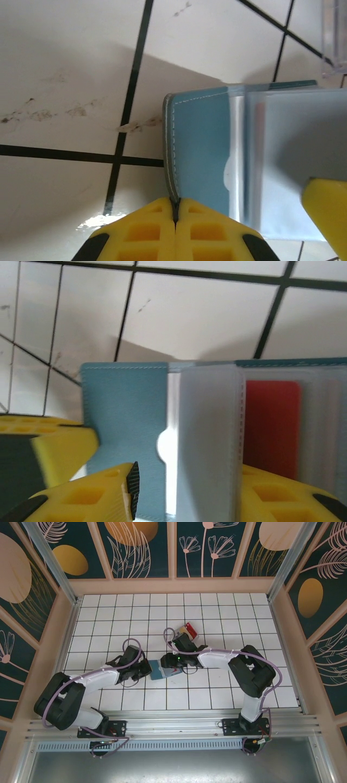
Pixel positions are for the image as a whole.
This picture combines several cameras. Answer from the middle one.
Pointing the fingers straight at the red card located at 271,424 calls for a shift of 3.9 cm to the right and 2.1 cm up.
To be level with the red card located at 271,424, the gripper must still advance 0.7 cm.
